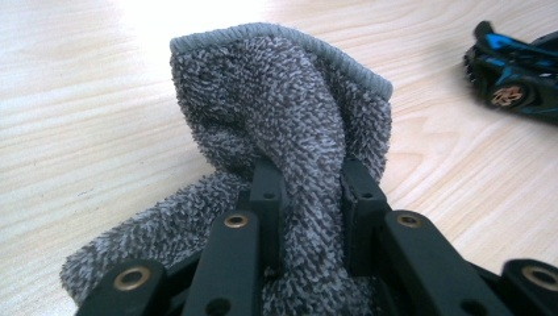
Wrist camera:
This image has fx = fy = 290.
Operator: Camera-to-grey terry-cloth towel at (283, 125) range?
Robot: 0.089 m
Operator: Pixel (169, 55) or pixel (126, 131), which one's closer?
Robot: pixel (126, 131)
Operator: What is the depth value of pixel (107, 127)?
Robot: 0.159 m
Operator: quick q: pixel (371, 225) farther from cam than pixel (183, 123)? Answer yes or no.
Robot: no
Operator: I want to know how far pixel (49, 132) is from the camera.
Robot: 0.151 m
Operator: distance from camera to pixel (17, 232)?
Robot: 0.122 m
